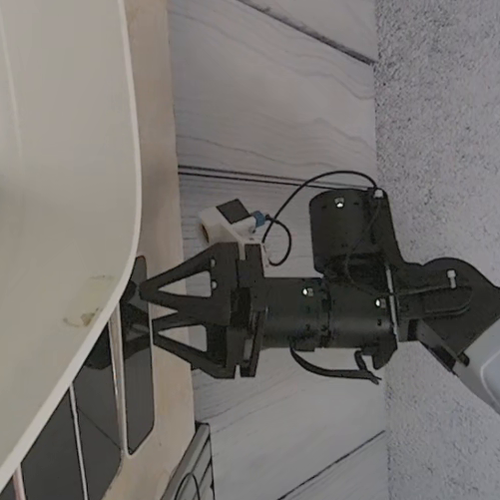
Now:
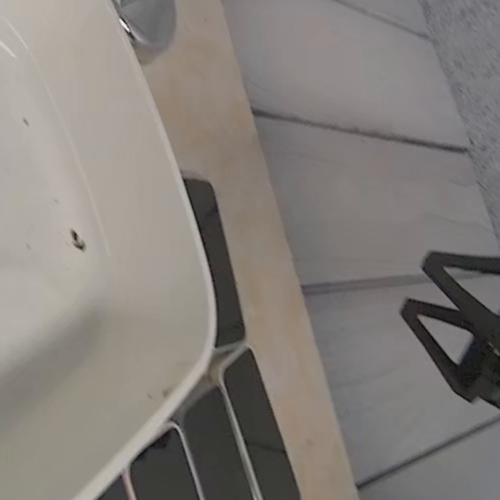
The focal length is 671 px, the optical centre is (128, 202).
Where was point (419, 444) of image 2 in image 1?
hidden
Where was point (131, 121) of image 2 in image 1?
out of view
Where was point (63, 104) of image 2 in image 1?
out of view
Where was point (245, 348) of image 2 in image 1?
hidden
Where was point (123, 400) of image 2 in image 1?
[37, 325]
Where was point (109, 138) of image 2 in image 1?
out of view
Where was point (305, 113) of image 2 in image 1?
out of view
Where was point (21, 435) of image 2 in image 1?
out of view
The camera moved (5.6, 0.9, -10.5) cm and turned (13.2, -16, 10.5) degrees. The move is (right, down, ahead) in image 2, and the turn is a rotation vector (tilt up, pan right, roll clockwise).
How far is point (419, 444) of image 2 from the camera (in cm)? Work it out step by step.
Same point in image 1: hidden, so can't triangulate
Estimated depth ≈ 75.6 cm
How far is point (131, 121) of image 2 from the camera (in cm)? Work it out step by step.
Same point in image 1: out of view, so can't triangulate
Estimated depth ≈ 44.4 cm
